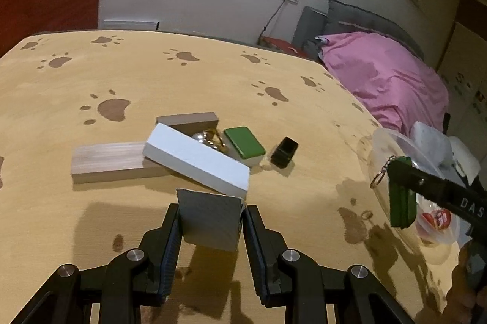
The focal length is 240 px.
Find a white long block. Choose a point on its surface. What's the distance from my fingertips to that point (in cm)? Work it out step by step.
Where the fingertips would meet: pixel (211, 212), depth ≈ 13.1 cm
White long block: pixel (172, 149), depth ≈ 18.0 cm
Ahead = object depth - fingertip depth = 18.0 - 13.1 = 4.9 cm
Right of the fingertips ≈ -3.0 cm
Down from the fingertips ≈ -3.6 cm
Straight-line distance = √(ahead² + right² + down²) = √(4.9² + (-3.0)² + (-3.6)²) = 6.8 cm
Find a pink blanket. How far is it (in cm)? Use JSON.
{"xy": [401, 92], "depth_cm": 96.3}
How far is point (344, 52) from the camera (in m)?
1.35
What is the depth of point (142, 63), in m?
0.34
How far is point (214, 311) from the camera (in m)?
0.13
